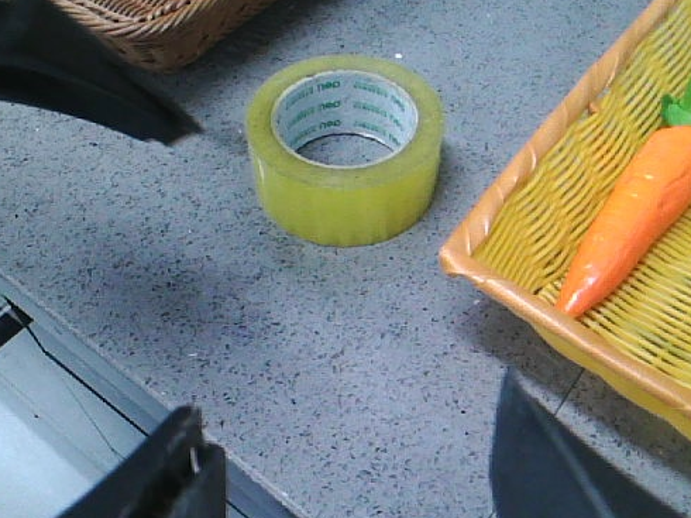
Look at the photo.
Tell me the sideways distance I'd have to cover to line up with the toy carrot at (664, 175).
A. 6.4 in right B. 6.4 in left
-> A.
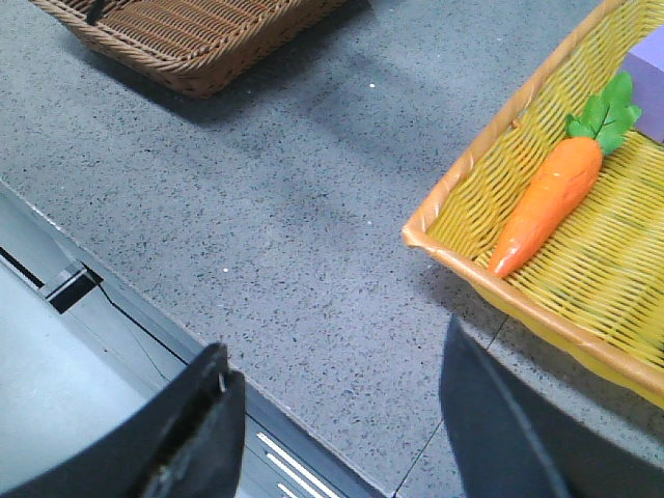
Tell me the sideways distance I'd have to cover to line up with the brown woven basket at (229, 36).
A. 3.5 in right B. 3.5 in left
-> B.
